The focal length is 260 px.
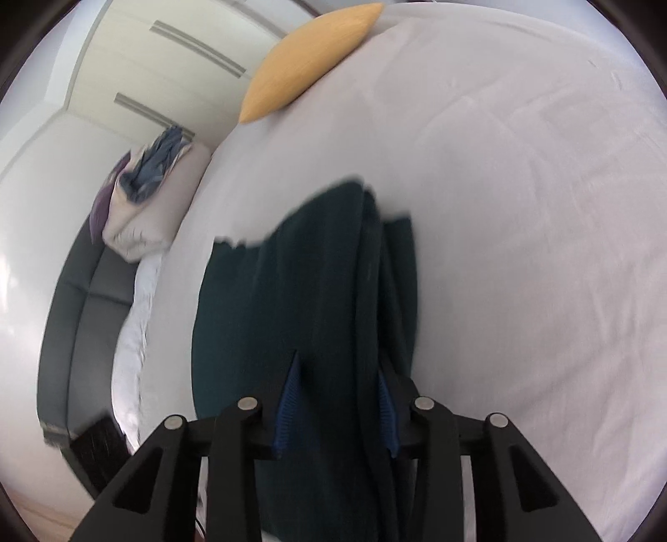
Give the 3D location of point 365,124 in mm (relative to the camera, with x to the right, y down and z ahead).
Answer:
(30, -158, 210)

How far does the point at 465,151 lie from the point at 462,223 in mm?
52

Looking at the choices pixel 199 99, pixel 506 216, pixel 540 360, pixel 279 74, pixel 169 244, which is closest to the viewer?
pixel 540 360

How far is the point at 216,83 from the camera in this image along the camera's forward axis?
141.1 cm

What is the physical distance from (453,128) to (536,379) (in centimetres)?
15.6

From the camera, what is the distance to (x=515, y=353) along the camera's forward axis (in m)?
0.08

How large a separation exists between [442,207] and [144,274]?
56.36 inches

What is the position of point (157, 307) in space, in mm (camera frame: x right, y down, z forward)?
(-670, 72, 798)

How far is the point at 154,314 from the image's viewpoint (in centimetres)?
83.0

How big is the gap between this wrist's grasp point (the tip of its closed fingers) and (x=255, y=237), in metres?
0.21

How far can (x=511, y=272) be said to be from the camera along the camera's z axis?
91 mm

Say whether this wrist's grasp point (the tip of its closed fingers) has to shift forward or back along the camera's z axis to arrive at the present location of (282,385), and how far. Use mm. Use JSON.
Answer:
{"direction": "back", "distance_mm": 40}

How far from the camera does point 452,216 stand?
121 millimetres

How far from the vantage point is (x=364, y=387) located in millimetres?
97

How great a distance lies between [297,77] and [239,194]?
0.935ft

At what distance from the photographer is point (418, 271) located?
4.99 inches

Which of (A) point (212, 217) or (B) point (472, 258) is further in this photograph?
(A) point (212, 217)

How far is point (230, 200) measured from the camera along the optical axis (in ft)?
1.47

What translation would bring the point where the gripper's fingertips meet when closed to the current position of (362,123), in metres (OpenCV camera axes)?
(0.026, -0.199, 0.086)

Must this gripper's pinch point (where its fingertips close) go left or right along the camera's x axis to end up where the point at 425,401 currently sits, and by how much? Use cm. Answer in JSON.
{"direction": "right", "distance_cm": 2.9}

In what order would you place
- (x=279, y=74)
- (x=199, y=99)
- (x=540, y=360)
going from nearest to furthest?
(x=540, y=360) < (x=279, y=74) < (x=199, y=99)

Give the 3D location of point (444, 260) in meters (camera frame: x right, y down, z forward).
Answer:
(0.054, -0.014, 0.118)

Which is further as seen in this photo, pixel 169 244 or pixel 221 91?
pixel 221 91

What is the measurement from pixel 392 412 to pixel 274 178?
322 millimetres

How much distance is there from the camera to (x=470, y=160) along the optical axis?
121 millimetres

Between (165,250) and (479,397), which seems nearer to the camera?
(479,397)

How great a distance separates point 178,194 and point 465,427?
136.3cm
